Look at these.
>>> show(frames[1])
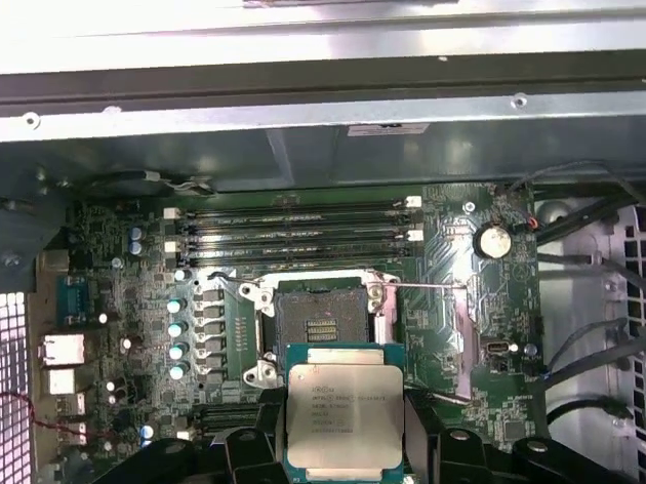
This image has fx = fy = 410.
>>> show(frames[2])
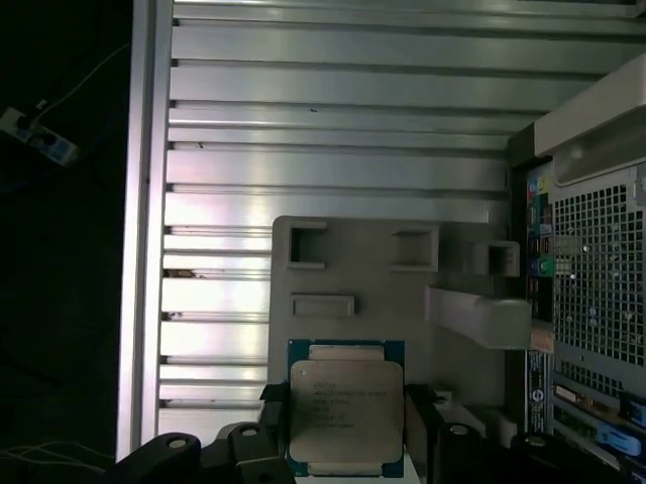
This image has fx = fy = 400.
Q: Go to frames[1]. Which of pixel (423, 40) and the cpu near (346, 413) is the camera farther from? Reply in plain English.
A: Of pixel (423, 40) and the cpu near (346, 413), the one farther from the camera is pixel (423, 40).
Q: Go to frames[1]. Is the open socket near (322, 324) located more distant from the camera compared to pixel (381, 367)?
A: Yes
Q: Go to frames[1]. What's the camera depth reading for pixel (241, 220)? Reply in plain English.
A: Pixel (241, 220) has a depth from the camera of 26.1 centimeters.
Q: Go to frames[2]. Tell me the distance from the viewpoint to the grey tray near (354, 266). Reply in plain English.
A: The distance from the camera to the grey tray near (354, 266) is 36.3 centimeters.
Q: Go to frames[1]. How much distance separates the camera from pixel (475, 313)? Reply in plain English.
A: The distance from the camera to pixel (475, 313) is 26.3 centimeters.
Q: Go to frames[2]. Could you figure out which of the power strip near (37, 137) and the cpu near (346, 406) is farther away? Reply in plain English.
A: Between the power strip near (37, 137) and the cpu near (346, 406), the object deeper in the scene is the power strip.
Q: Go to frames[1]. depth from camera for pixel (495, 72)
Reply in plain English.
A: Measured from the camera, pixel (495, 72) is 11.5 centimeters away.
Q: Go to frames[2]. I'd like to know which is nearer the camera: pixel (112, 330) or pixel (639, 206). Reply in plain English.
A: Comparing pixel (112, 330) with pixel (639, 206), the nearer to the camera is pixel (639, 206).
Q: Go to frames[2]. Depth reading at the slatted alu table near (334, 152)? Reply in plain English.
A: Relative to the camera, the slatted alu table near (334, 152) sits at a depth of 37.5 centimeters.
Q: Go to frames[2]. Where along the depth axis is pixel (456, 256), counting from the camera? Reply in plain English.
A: Relative to the camera, pixel (456, 256) sits at a depth of 36.7 centimeters.
